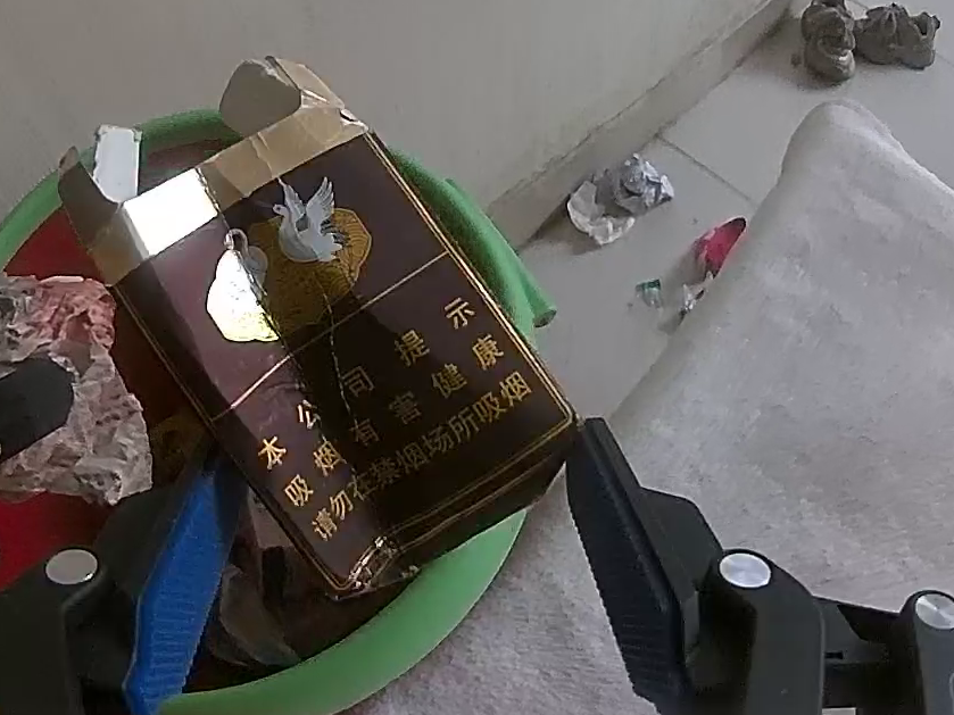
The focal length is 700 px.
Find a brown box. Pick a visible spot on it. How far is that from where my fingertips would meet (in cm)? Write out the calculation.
Where the fingertips would meet: at (411, 454), depth ~ 12.9 cm
Brown box: at (337, 344), depth ~ 10.7 cm
Ahead = object depth - fingertip depth = 10.7 - 12.9 = -2.2 cm
Right of the fingertips ~ -1.2 cm
Down from the fingertips ~ -2.4 cm
Distance = sqrt(ahead**2 + right**2 + down**2) = sqrt((-2.2)**2 + (-1.2)**2 + (-2.4)**2) = 3.5 cm
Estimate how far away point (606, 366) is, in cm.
72.5
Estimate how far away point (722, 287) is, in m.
0.254
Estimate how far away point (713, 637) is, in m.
0.067
